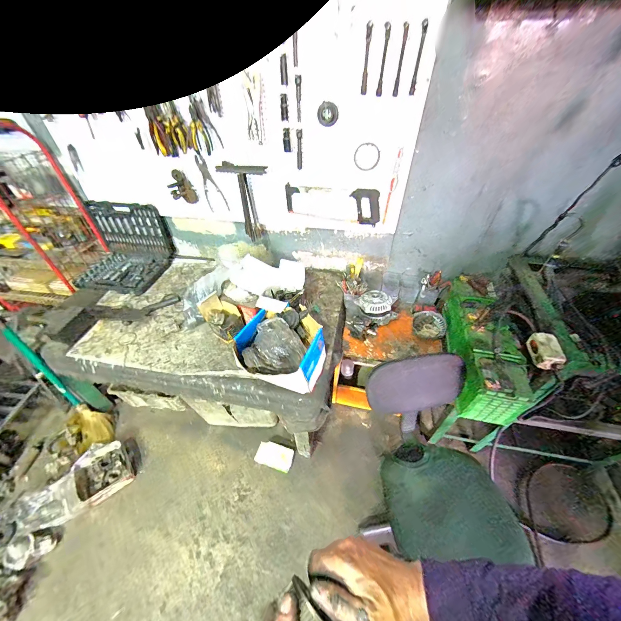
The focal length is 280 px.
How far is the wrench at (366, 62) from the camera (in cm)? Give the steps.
Edges: (370, 20), (363, 95)
Physical span across the line of sight ~ 22.0 cm
Apparent span = sqrt((370 - 363)**2 + (95 - 20)**2) = 75 px
Distance = focal length * physical span / apparent span = 280 * 22.0 / 75 = 82.1 cm
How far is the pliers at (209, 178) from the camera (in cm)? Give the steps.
Edges: (200, 153), (228, 210)
Physical span across the line of sight ~ 27.6 cm
Apparent span = sqrt((228 - 200)**2 + (210 - 153)**2) = 64 px
Distance = focal length * physical span / apparent span = 280 * 27.6 / 64 = 120.8 cm
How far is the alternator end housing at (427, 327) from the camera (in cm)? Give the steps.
Edges: (412, 325), (447, 325)
Physical span across the line of sight ~ 15.5 cm
Apparent span = 447 - 412 = 35 px
Distance = focal length * physical span / apparent span = 280 * 15.5 / 35 = 124.0 cm
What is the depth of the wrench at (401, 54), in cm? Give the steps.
Edges: (407, 22), (394, 97)
Physical span across the line of sight ~ 21.8 cm
Apparent span = sqrt((407 - 394)**2 + (97 - 22)**2) = 76 px
Distance = focal length * physical span / apparent span = 280 * 21.8 / 76 = 80.3 cm
